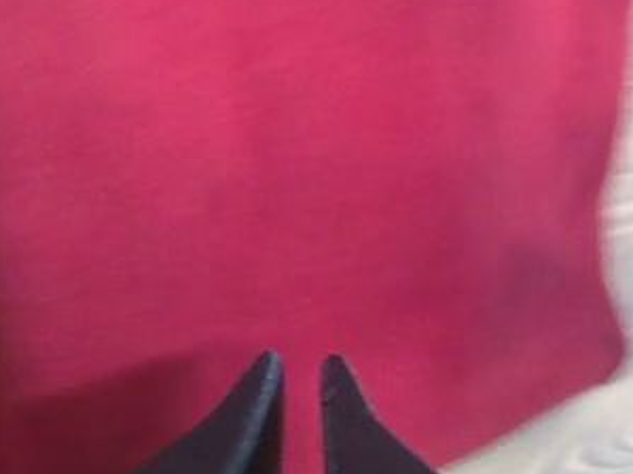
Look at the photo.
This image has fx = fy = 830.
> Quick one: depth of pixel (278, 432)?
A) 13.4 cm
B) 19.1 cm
A) 13.4 cm
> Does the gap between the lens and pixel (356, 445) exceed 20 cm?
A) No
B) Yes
A) No
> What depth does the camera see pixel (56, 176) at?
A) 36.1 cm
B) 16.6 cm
B) 16.6 cm
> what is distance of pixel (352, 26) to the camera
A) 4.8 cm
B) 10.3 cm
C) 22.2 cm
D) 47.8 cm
C) 22.2 cm
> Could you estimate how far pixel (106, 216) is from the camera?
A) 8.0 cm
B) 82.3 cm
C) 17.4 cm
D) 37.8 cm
C) 17.4 cm
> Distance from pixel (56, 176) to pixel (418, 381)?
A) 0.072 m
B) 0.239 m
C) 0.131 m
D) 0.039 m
C) 0.131 m
